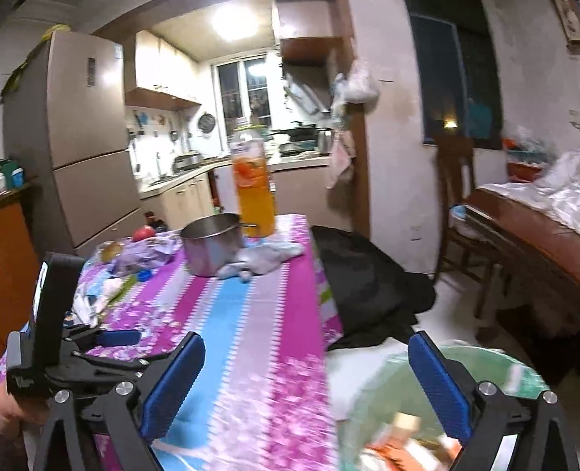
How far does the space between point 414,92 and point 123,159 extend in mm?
1665

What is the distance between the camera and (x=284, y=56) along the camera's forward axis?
5.593 ft

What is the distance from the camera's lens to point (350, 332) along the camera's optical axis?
116.3 cm

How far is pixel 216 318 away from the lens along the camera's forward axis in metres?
0.372

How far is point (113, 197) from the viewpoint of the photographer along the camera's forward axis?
107.7cm

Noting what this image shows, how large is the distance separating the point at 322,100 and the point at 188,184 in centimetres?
141.6

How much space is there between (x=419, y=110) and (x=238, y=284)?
1424 mm

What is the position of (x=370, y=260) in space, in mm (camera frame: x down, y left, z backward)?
(137, -451, -1405)

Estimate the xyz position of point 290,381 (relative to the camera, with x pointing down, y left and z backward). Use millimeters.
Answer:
(161, 1, -253)

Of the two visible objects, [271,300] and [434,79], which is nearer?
[271,300]

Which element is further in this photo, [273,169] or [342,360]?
[273,169]

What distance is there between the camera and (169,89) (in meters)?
2.096

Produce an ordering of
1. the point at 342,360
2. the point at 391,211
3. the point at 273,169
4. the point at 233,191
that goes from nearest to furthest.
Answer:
the point at 342,360 < the point at 391,211 < the point at 273,169 < the point at 233,191

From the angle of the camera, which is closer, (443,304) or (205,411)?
(205,411)

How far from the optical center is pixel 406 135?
51.39 inches

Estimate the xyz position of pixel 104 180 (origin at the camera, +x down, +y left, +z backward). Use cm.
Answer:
(-29.2, 90.5, -99.9)

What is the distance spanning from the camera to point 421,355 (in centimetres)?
9.1

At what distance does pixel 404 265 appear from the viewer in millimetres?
1611

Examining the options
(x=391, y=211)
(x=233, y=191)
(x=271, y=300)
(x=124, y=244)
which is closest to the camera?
(x=271, y=300)

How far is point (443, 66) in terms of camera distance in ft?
3.874

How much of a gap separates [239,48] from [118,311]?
140.25 inches

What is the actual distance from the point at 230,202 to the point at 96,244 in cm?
231.9

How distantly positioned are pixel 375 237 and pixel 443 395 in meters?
1.546
